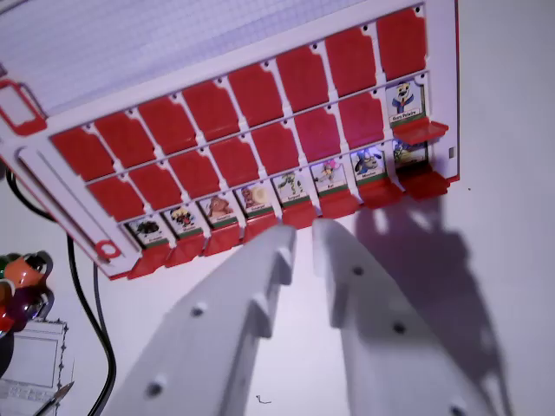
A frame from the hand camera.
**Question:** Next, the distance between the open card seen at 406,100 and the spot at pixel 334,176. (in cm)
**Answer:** 7.2

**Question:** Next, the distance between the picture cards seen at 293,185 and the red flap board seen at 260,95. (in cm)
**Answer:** 7.6

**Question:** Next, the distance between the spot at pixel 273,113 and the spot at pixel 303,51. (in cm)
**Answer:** 4.1

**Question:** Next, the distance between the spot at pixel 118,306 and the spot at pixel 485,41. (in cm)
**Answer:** 39.6

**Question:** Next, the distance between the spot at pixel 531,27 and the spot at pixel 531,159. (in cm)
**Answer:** 11.9

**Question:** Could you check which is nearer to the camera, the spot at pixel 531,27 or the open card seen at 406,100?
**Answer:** open card seen at 406,100

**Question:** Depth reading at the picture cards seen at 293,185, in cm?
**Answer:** 23.8

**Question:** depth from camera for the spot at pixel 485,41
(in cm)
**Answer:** 25.8

